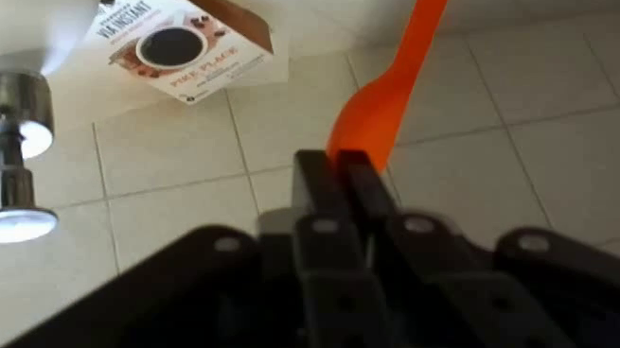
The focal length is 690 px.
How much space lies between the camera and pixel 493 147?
588mm

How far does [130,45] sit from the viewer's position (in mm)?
451

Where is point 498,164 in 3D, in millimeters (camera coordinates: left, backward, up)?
(-147, -583, 9)

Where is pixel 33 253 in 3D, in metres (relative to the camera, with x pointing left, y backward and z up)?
(0.195, -0.473, -0.057)

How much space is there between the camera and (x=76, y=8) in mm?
234

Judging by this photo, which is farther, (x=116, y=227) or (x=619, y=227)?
(x=619, y=227)

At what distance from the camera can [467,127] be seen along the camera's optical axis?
0.589 m

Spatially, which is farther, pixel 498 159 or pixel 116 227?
pixel 498 159

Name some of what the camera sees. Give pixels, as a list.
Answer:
- orange spoon (425, 6)

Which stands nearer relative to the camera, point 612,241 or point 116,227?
point 116,227

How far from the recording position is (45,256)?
47.5 centimetres

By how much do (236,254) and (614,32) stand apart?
0.628 m

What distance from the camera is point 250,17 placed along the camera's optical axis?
1.593 feet

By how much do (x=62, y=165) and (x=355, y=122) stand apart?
15.04 inches

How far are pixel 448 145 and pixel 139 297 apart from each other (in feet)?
1.630

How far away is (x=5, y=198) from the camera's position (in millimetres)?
204

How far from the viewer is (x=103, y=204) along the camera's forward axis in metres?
0.497

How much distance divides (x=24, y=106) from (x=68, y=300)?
284 mm
